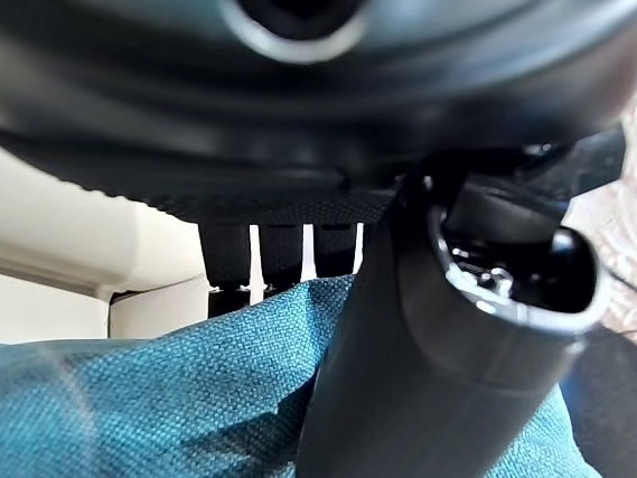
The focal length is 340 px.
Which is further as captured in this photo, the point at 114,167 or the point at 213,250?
the point at 213,250

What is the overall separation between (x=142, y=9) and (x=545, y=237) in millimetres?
76

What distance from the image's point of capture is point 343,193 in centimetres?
7.4

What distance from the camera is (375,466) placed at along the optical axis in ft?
0.237

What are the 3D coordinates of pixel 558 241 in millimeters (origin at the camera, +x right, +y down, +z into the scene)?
(47, 1, 66)

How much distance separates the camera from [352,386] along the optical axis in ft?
0.243

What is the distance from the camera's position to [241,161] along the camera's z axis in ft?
0.203

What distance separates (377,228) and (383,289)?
0.013m

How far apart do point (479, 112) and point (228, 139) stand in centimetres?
4.1

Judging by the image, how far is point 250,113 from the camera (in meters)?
0.056

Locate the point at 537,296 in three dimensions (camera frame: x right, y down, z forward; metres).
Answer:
(0.040, 0.011, 0.062)

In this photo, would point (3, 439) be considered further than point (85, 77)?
Yes

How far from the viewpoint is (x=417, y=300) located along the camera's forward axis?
0.200ft

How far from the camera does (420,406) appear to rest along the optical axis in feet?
0.210

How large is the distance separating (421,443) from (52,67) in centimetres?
9.0

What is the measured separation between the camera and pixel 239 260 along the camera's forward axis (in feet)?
0.425

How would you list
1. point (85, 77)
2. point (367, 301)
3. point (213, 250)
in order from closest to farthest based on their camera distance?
point (85, 77) < point (367, 301) < point (213, 250)

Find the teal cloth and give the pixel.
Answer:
[115, 428]
